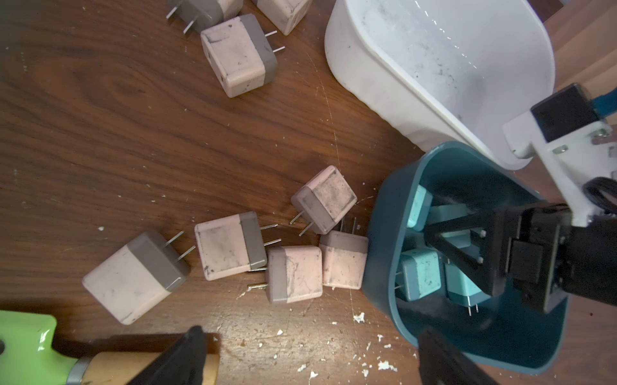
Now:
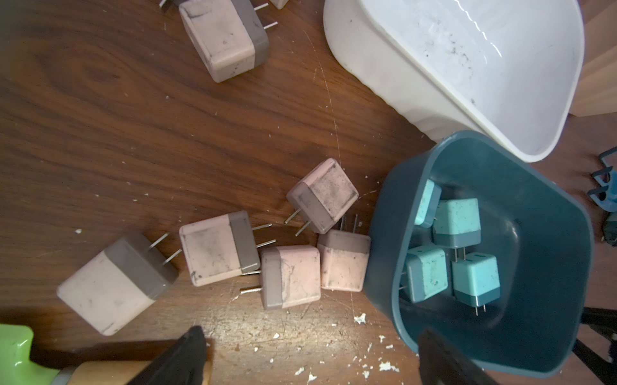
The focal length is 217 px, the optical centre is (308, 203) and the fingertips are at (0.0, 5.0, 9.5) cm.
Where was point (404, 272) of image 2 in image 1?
[399, 272]
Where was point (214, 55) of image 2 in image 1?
[229, 74]
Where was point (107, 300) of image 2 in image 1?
[127, 291]
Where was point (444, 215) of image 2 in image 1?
[436, 219]
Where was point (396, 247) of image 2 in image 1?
[391, 248]
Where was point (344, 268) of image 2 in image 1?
[344, 266]
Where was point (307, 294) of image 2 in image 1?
[309, 290]
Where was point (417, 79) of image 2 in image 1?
[408, 96]
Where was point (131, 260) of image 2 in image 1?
[150, 254]
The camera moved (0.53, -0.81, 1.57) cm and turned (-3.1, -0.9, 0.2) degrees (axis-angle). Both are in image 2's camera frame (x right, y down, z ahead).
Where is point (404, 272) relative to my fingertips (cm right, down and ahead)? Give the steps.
Same point in image 1: (399, 272)
Lens distortion: small
With the camera's turn undone = (399, 272) rotated by (3.1, 0.9, -0.2) degrees = (402, 259)
Disparity in y = 259 - 272 = -13 px
Pixels from centre = 259 - 203 = 56 px
Depth = (focal length * move down - pixels from centre * move ahead) / disparity = (217 * (-0.81) - 56 * 1.57) / (-13) = (-175.77 - 87.92) / (-13) = -263.69 / (-13) = 20.3 cm
Right of the camera: about 9.0 cm
Down from the camera: about 6.0 cm
From the fingertips = (right, down, depth) - fingertips = (9.0, 6.0, 20.3) - (0.0, 5.0, 9.5) = (9.0, 1.0, 10.8) cm
Between the fingers? no
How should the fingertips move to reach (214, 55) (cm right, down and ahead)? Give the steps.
Same point in image 1: (229, 74)
Lens distortion: small
With the camera's turn undone = (229, 74) rotated by (3.1, 0.9, -0.2) degrees = (230, 59)
Disparity in x = 230 - 214 = 16 px
Pixels from centre = 230 - 308 = -78 px
Depth = (focal length * move right - pixels from centre * move ahead) / disparity = (217 * 0.53 - (-78) * 1.57) / 16 = (115.01 - (-122.46)) / 16 = 237.47 / 16 = 14.8 cm
Right of the camera: about -6.5 cm
Down from the camera: about -9.5 cm
From the fingertips = (right, down, depth) - fingertips = (-6.5, -9.5, 14.8) - (0.0, 5.0, 9.5) = (-6.5, -14.5, 5.3) cm
Between the fingers? no
